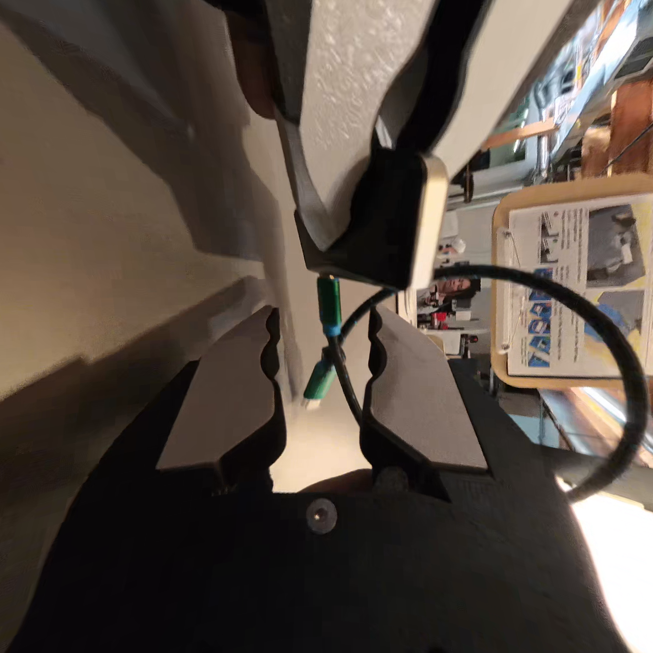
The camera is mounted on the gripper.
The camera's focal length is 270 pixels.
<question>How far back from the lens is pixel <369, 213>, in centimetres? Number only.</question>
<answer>9.3</answer>
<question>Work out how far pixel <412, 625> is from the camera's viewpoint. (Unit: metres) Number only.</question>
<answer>0.038</answer>
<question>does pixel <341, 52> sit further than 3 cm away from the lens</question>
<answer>Yes.</answer>
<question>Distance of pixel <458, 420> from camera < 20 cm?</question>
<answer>Yes.</answer>
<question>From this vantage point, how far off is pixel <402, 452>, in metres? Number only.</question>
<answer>0.065</answer>
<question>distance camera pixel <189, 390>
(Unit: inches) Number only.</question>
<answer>3.2</answer>
